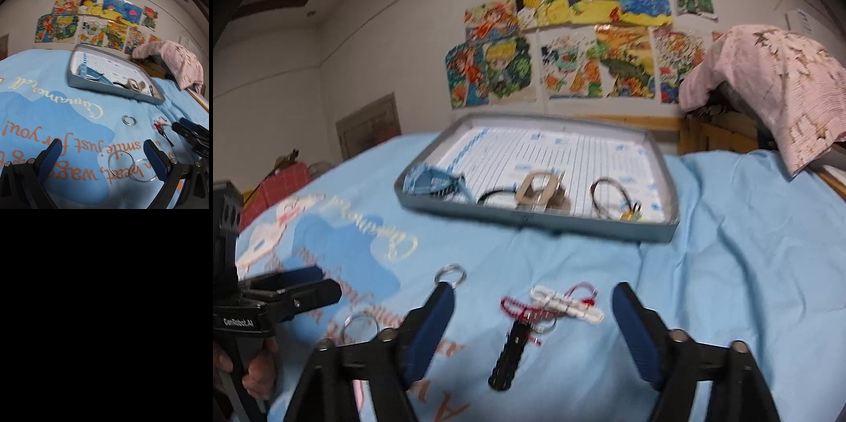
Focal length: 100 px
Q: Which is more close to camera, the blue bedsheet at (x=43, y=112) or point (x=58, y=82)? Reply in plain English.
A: Measured from the camera, the closer of the blue bedsheet at (x=43, y=112) and point (x=58, y=82) is the blue bedsheet at (x=43, y=112).
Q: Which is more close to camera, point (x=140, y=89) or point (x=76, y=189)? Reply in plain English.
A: Measured from the camera, the closer of point (x=140, y=89) and point (x=76, y=189) is point (x=76, y=189).
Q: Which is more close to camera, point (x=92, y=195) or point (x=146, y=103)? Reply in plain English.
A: Measured from the camera, the closer of point (x=92, y=195) and point (x=146, y=103) is point (x=92, y=195).
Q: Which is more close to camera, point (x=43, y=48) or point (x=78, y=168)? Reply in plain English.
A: Measured from the camera, the closer of point (x=43, y=48) and point (x=78, y=168) is point (x=78, y=168).
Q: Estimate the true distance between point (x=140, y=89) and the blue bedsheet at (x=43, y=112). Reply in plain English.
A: The distance from point (x=140, y=89) to the blue bedsheet at (x=43, y=112) is 260mm.
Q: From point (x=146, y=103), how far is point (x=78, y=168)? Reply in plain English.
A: Point (x=146, y=103) and point (x=78, y=168) are 282mm apart.
